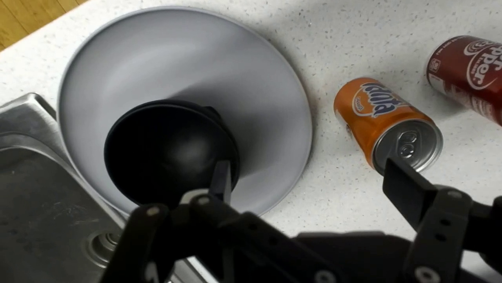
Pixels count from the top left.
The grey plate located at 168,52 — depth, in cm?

about 27.6 centimetres

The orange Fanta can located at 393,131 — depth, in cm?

about 21.3 centimetres

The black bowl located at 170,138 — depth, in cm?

about 28.1 centimetres

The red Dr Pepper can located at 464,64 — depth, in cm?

about 24.3 centimetres

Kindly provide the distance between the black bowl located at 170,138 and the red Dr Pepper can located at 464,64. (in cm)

about 27.2 centimetres

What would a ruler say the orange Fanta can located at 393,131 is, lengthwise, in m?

about 0.108 metres

